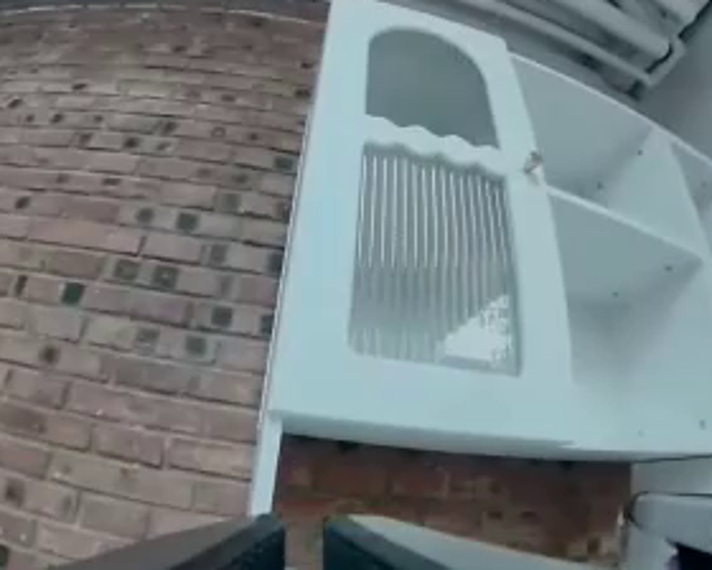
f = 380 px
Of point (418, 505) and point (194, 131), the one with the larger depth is point (194, 131).
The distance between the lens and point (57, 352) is 557 mm.
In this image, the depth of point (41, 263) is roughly 611 mm.
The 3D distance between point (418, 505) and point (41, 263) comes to 850 mm.
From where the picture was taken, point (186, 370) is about 610 mm away.
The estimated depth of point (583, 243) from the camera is 619 mm.
